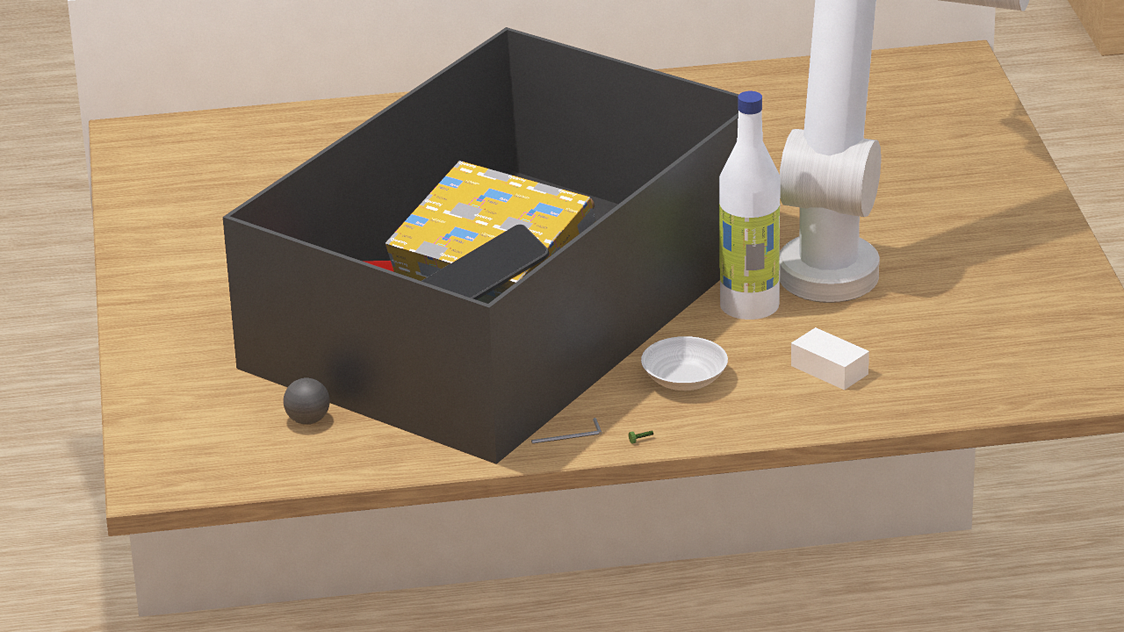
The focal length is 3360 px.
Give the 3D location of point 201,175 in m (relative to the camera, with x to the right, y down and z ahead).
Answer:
(-0.498, -0.193, 4.636)

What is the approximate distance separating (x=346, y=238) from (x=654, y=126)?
441 millimetres

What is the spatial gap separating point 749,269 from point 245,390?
2.137ft

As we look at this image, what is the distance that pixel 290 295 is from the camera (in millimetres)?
4089

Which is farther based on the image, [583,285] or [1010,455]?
[1010,455]

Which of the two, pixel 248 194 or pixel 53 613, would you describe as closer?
pixel 248 194

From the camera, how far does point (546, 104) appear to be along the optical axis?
452.5 cm

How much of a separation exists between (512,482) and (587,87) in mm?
694

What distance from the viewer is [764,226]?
420.9 cm

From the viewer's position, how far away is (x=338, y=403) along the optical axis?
4128mm

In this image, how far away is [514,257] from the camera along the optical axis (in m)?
4.064

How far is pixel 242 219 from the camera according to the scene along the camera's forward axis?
13.522ft

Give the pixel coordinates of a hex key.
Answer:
(571, 435)

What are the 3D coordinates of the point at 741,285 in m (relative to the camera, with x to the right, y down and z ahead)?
(0.228, -0.038, 4.253)

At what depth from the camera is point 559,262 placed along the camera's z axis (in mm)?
4004

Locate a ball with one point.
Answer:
(306,401)

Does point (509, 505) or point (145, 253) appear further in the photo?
point (509, 505)

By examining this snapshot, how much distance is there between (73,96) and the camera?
6.736 metres

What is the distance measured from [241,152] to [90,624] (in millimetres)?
937
